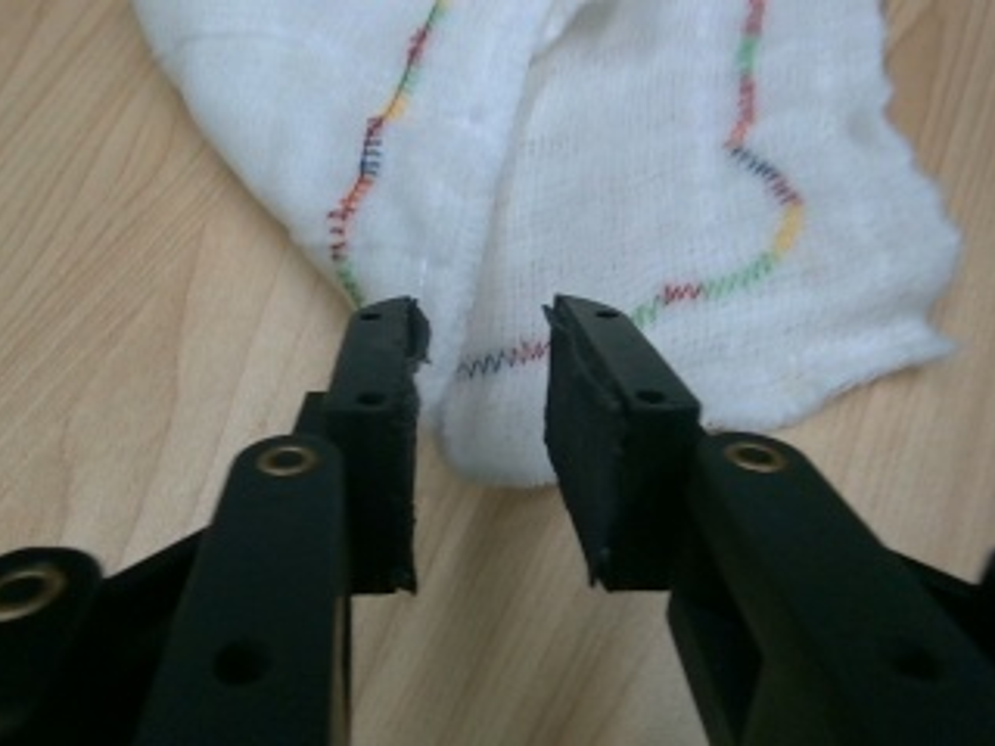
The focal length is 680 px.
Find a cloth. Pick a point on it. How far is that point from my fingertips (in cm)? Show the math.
Where the fingertips would meet: pixel (498, 385), depth: about 11.2 cm
Cloth: pixel (638, 153), depth: about 14.5 cm
Forward = object depth - fingertip depth = 14.5 - 11.2 = 3.3 cm
Right of the fingertips: about 3.3 cm
Down from the fingertips: about -4.9 cm
Total distance = sqrt(forward^2 + right^2 + down^2) = sqrt(3.3^2 + 3.3^2 + (-4.9)^2) = 6.8 cm
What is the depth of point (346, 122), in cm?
14.9
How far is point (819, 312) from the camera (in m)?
0.13
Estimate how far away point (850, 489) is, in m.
0.13
